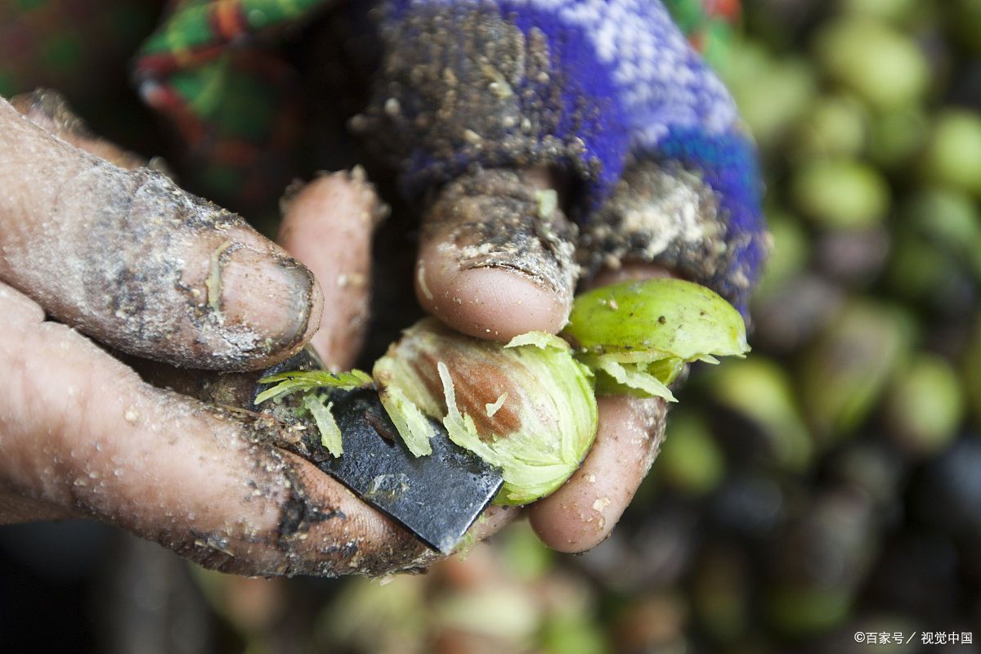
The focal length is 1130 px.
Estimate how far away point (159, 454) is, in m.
0.142
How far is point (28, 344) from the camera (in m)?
0.141
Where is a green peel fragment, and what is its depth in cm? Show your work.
Position in the image: (652, 333)
Edges: (566, 338), (745, 325)
Apparent span = sqrt((745 - 566)^2 + (338 - 325)^2) = 179 px
Actual span ≈ 2.7 cm
Distance = focal length * actual span / apparent span = 1130 * 2.7 / 179 = 17.0 cm
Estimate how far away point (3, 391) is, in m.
0.139
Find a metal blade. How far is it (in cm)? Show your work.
Position in the image: (402, 472)
Edges: (269, 373), (477, 516)
Apparent span = sqrt((477 - 269)^2 + (516 - 373)^2) = 252 px
Actual span ≈ 3.5 cm
Distance = focal length * actual span / apparent span = 1130 * 3.5 / 252 = 15.7 cm
